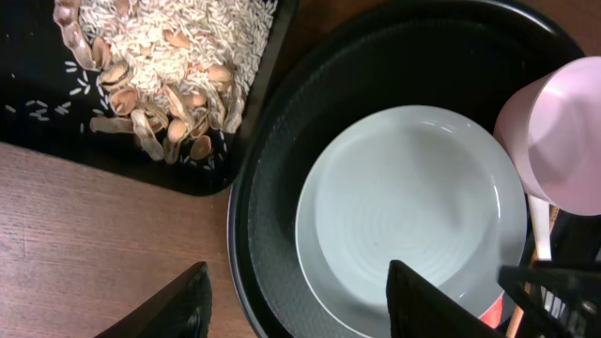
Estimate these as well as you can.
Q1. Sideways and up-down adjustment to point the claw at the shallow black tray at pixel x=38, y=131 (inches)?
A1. To point right at the shallow black tray at pixel x=38, y=131, I need to shift 6.7 inches left and 0.3 inches up.

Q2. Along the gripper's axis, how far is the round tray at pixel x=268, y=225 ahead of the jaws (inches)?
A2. For the fingertips to be even with the round tray at pixel x=268, y=225, the arm must advance 5.1 inches.

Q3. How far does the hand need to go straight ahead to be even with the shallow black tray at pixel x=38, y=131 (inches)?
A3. The approach depth from the fingertips to the shallow black tray at pixel x=38, y=131 is about 4.5 inches.

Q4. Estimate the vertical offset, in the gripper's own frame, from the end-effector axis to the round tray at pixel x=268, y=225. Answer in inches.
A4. For the arm to point straight at the round tray at pixel x=268, y=225, its up/down shift in the gripper's frame is 3.0 inches down.

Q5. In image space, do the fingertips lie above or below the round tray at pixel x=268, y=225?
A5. In the frame, the fingertips are below the round tray at pixel x=268, y=225.

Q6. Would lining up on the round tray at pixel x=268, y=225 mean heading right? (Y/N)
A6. N

